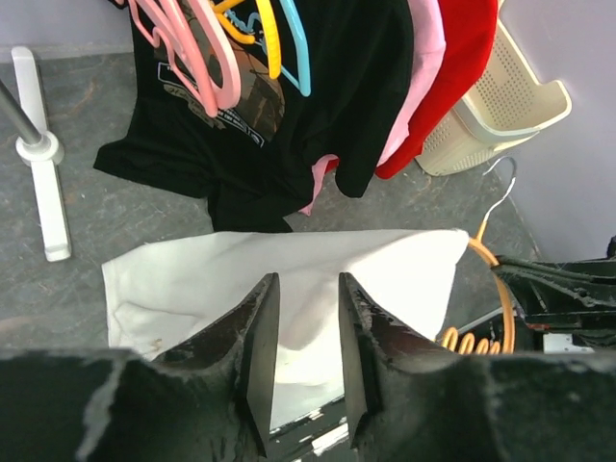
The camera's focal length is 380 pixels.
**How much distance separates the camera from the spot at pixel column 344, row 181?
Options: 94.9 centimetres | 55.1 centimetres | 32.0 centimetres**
55.1 centimetres

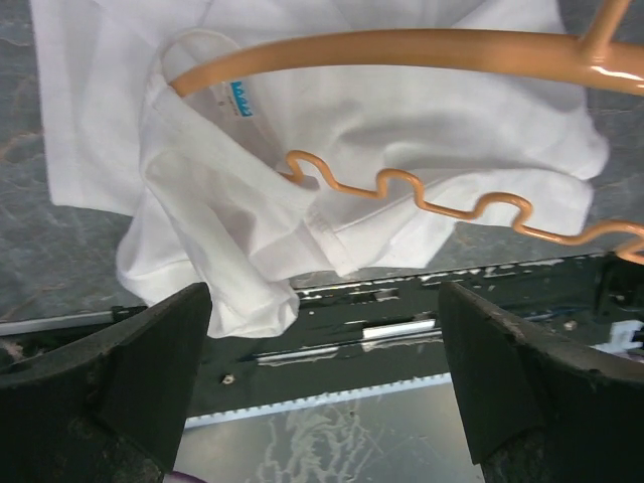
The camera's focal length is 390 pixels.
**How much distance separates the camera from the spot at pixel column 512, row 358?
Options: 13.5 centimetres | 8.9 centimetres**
8.9 centimetres

